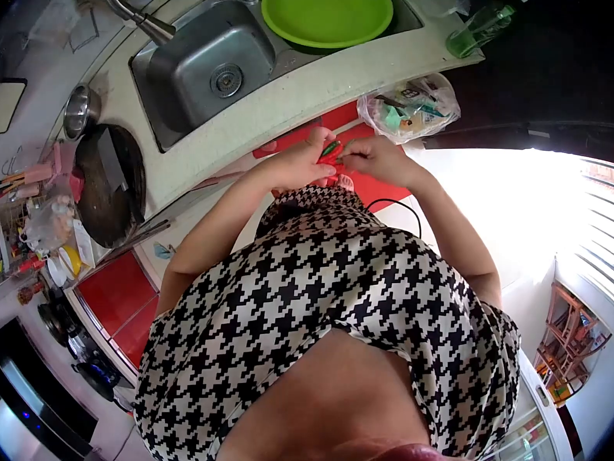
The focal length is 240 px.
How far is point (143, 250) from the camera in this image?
1351mm

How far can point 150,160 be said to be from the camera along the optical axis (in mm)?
488

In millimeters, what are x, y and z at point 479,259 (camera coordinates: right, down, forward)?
(250, 40, 275)

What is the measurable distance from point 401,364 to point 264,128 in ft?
1.535

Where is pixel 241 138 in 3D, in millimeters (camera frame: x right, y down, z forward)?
(-138, -196, 465)

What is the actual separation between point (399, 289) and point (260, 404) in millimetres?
143

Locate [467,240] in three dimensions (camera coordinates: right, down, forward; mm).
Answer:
(227, 13, 279)

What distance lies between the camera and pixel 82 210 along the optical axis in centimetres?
50.4

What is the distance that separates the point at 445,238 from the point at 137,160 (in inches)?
26.21

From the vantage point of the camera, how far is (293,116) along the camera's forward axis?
44.6cm

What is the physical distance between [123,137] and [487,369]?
30.76 inches

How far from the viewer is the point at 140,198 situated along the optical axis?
0.488m

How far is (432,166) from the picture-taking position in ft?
5.265

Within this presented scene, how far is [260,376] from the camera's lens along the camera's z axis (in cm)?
14.9

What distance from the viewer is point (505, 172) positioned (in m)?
1.399

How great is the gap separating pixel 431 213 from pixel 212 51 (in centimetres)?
76.0

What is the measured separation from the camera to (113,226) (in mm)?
495
